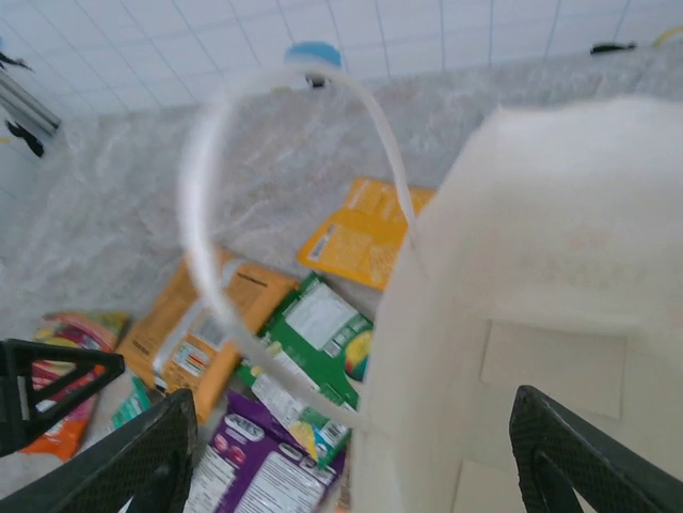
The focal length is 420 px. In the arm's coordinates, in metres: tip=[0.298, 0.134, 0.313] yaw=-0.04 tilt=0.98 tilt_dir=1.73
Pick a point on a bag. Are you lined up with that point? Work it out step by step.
Bag: pixel (577, 278)
Going straight down, the gripper lands at: (454, 464)
Offset right in the picture: about 0.107 m
Offset up in the picture: about 0.115 m
Picture right, in the arm's axes = (cos(yaw), sin(yaw)) = (cos(-0.04), sin(-0.04)) = (0.999, -0.040)
Picture up, in the arm's axes = (-sin(yaw), cos(yaw)) = (0.040, 0.999)
Move = offset right * picture right + offset up * picture up = 0.107 * (0.999, -0.040) + 0.115 * (0.040, 0.999) = (0.111, 0.111) m
Goal = tip + move = (0.298, 0.134) + (0.111, 0.111) = (0.409, 0.245) m
Length of the move = sqrt(0.111^2 + 0.111^2) = 0.157 m
Lined up (within 0.02 m)? 0.157 >= 0.02, so no
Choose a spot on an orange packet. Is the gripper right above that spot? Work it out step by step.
Orange packet: pixel (354, 246)
Going straight down, the gripper lands at: (454, 464)
Offset right in the picture: about -0.078 m
Offset up in the picture: about 0.208 m
Picture right, in the arm's axes = (cos(yaw), sin(yaw)) = (cos(-0.04), sin(-0.04)) = (0.999, -0.040)
Picture up, in the arm's axes = (-sin(yaw), cos(yaw)) = (0.040, 0.999)
Move = offset right * picture right + offset up * picture up = -0.078 * (0.999, -0.040) + 0.208 * (0.040, 0.999) = (-0.070, 0.211) m
Goal = tip + move = (0.298, 0.134) + (-0.070, 0.211) = (0.228, 0.345) m
Length of the move = sqrt((-0.070)^2 + 0.211^2) = 0.222 m
Lined up (within 0.02 m)? 0.222 >= 0.02, so no
